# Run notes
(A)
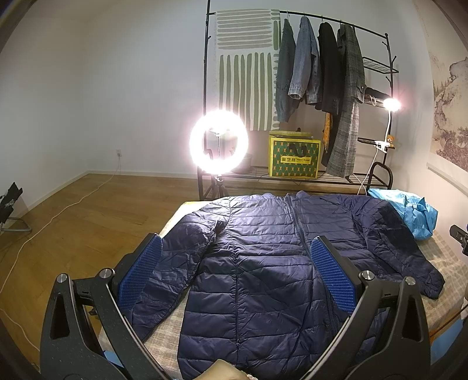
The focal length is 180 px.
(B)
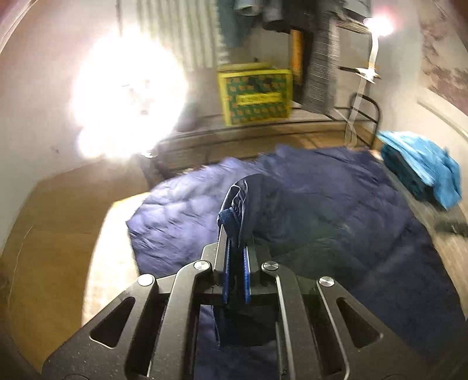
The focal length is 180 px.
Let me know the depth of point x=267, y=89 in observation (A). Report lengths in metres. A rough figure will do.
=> 1.04
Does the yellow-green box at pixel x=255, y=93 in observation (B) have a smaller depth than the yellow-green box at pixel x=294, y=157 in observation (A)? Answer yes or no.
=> yes
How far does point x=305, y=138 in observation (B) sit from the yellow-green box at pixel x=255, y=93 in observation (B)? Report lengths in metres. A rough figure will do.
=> 0.66
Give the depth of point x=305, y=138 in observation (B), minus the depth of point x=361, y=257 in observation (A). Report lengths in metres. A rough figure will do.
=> 0.84
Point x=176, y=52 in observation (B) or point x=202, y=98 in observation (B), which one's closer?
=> point x=176, y=52 in observation (B)
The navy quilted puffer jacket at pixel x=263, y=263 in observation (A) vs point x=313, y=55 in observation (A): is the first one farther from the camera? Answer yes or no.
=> no
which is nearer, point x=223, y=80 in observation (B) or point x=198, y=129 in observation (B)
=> point x=223, y=80 in observation (B)
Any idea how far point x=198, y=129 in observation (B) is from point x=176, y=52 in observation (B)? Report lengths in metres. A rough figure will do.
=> 0.45
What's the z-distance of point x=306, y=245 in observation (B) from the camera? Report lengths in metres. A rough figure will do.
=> 0.23
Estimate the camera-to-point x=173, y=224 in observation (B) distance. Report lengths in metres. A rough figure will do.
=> 0.33
